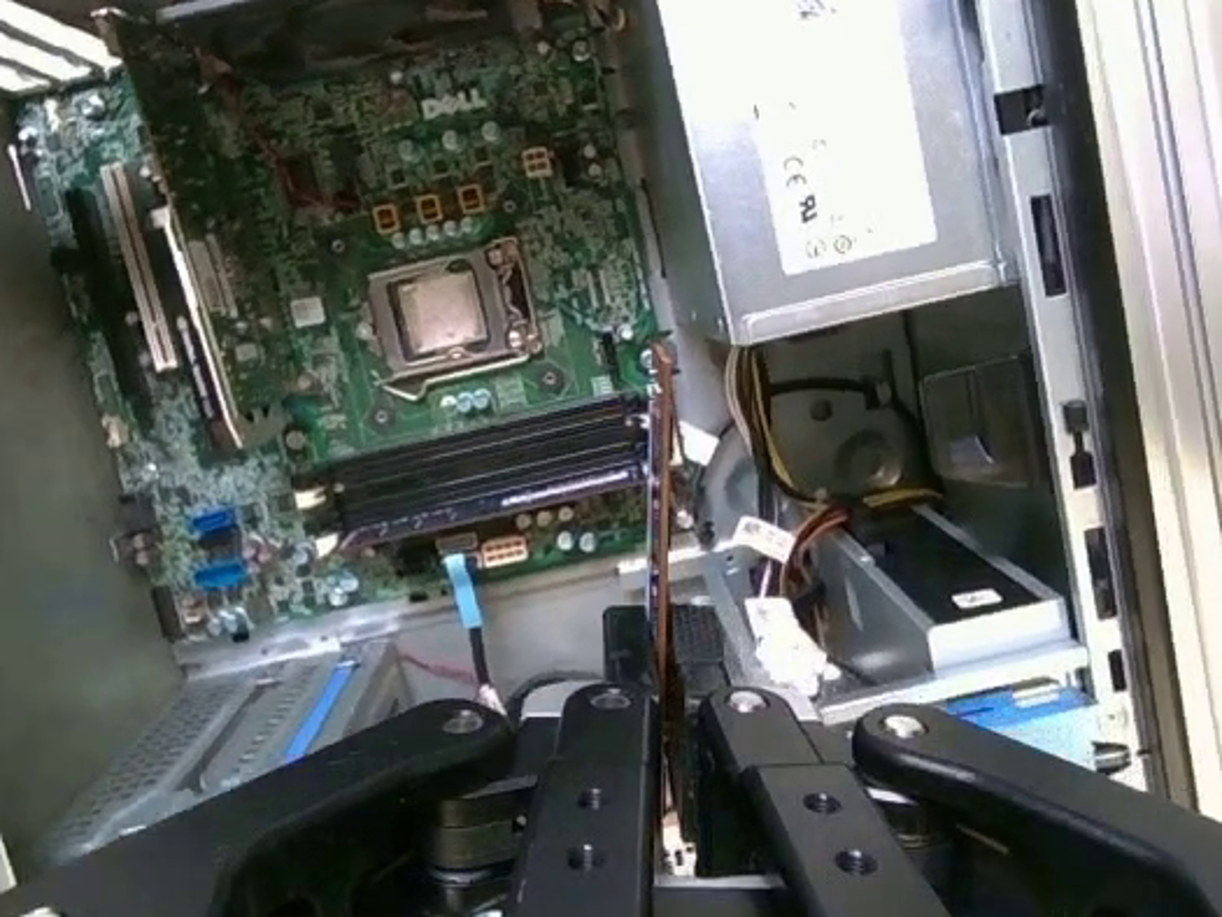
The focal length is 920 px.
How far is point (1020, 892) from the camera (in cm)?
9.6
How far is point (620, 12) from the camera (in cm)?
31.7
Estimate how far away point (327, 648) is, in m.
0.419
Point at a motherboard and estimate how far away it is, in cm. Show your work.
Pixel: (359, 301)
Endpoints: (84, 349), (640, 235)
Size in pixels = sqrt((640 - 84)^2 + (349 - 235)^2) = 568 px
True size ≈ 24.4 cm
Distance from the camera = focal length * true size / size in pixels = 920 * 24.4 / 568 = 39.5 cm
